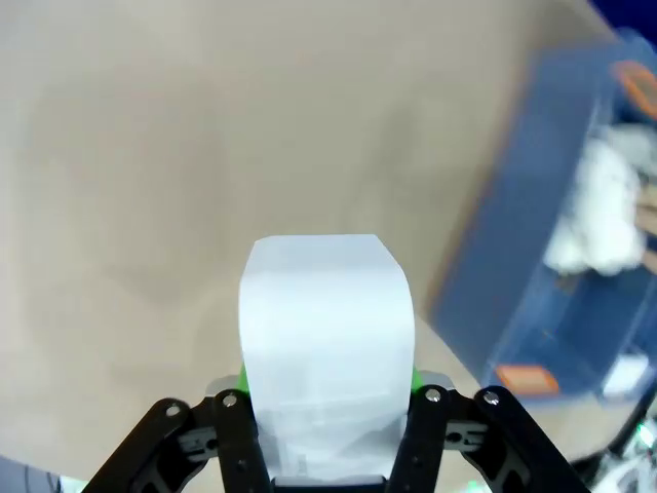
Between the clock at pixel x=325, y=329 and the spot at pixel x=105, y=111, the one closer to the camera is the clock at pixel x=325, y=329.
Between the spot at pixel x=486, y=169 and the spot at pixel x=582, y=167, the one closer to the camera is the spot at pixel x=582, y=167.
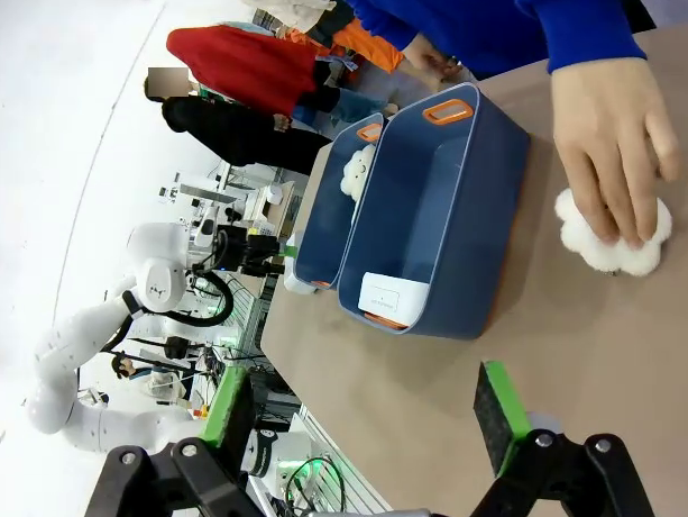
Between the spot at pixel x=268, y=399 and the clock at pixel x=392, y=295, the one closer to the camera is the clock at pixel x=392, y=295.
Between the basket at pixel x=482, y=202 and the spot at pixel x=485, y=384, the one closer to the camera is the spot at pixel x=485, y=384.
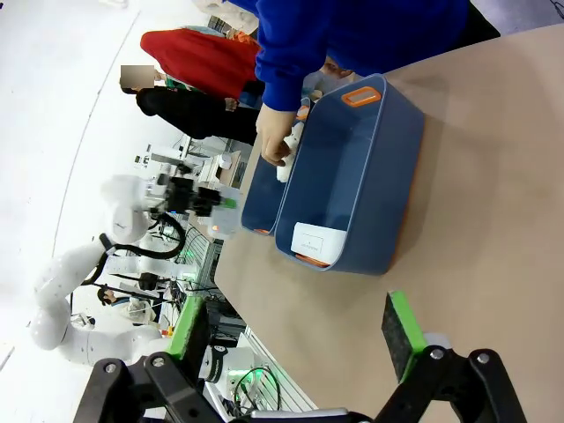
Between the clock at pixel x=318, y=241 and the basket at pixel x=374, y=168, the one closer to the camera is the basket.
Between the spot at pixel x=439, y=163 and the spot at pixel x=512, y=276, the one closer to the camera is the spot at pixel x=512, y=276.
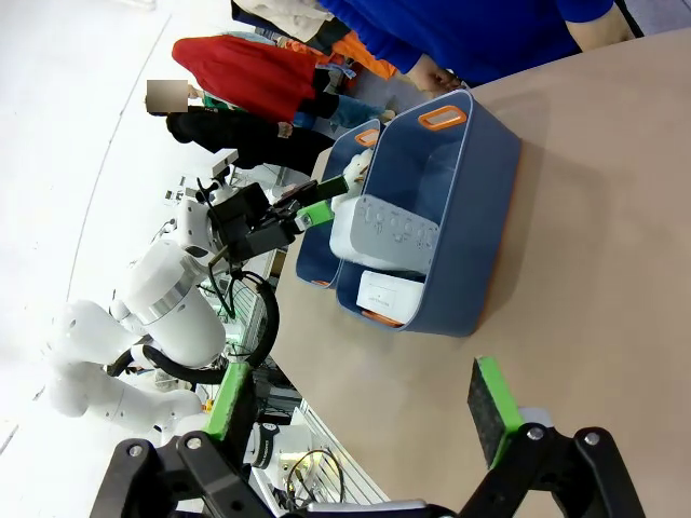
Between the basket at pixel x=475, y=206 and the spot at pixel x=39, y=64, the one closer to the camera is the basket at pixel x=475, y=206.
